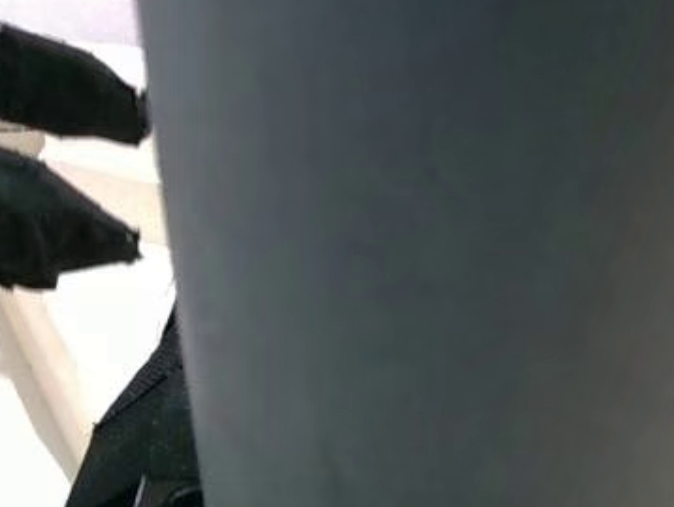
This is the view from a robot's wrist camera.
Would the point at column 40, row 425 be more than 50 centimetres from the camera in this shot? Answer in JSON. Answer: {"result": false}
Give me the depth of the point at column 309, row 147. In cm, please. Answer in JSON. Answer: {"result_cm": 4.5}
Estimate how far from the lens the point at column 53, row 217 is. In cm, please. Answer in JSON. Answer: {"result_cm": 15.7}
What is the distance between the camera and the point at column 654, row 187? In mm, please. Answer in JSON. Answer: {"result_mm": 41}
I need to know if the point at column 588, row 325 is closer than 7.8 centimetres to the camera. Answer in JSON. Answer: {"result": true}
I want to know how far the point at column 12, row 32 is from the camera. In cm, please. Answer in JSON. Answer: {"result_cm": 20.3}
